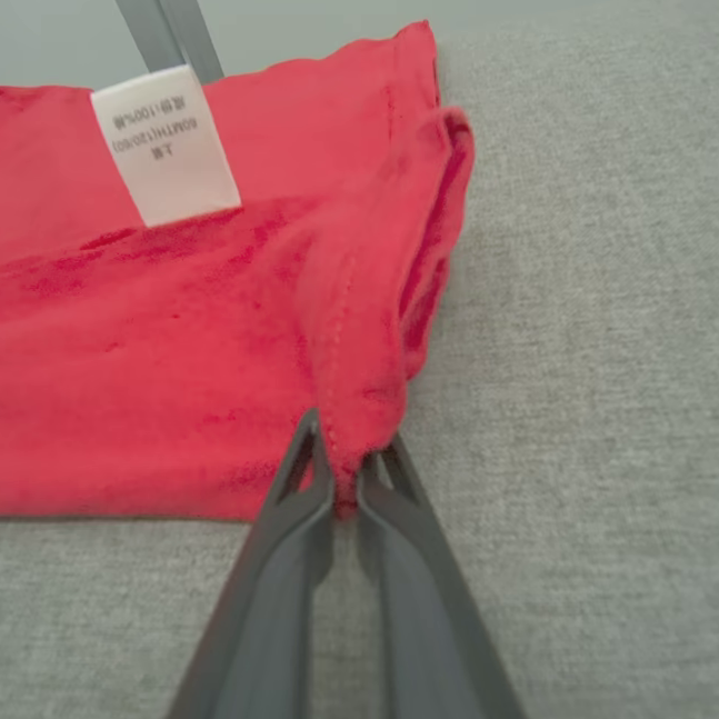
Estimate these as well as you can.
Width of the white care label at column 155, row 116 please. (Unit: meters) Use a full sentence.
Edge to edge, the white care label at column 155, row 116 spans 0.025 meters.
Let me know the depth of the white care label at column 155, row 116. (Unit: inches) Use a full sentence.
The white care label at column 155, row 116 lies at roughly 5.0 inches from the camera.
